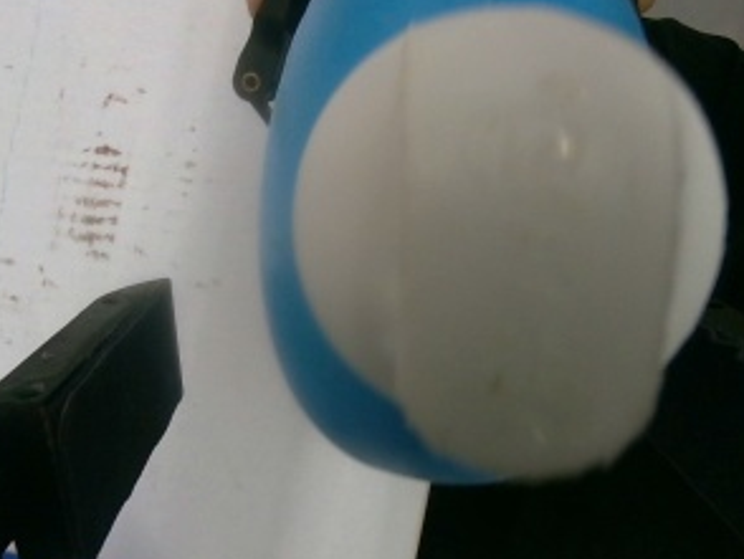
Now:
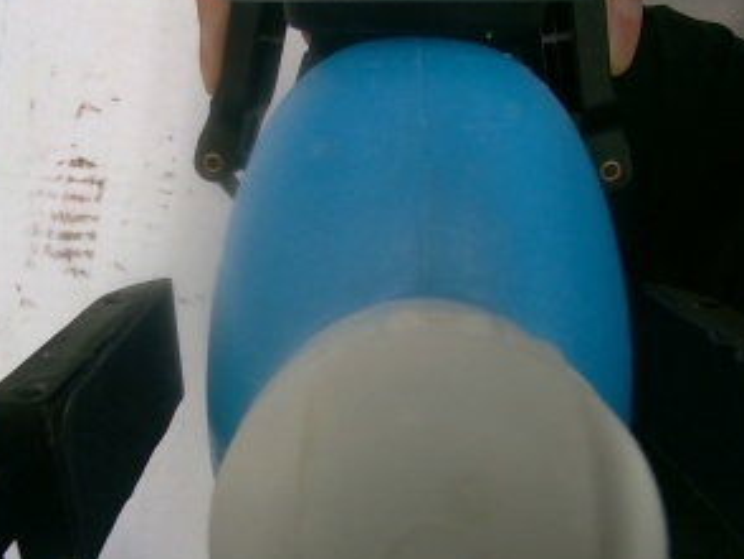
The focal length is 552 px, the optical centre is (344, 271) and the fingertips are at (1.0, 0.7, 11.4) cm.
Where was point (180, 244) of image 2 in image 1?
[198, 230]
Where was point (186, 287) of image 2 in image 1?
[200, 273]
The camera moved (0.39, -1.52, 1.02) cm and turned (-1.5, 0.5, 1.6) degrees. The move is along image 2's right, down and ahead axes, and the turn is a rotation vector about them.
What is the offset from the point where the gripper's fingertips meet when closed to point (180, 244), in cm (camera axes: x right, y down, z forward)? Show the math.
Match in image 1: (198, 230)
Lens distortion: small
Without the rotation = (198, 230) rotated by (1.5, -0.5, -1.6) degrees = (191, 220)
Disparity in y = 220 − 244 = -24 px
Pixels from centre = 220 − 271 = -51 px
Depth = (focal length × move down − pixels from centre × move ahead) / disparity = (552 × (-1.52) − (-51) × 1.02) / (-24) = (-839.04 − (-52.02)) / (-24) = -787.02 / (-24) = 32.8 cm
Right of the camera = (x − centre x) × depth / focal length = (180 − 344) × 32.8 / 552 = -9.7 cm
Down from the camera = (y − centre y) × depth / focal length = (244 − 271) × 32.8 / 552 = -1.6 cm
From the fingertips = (right, down, depth) − fingertips = (-9.7, -1.6, 32.8) − (1.0, 0.7, 11.4) = (-10.7, -2.3, 21.4) cm
Between the fingers? no
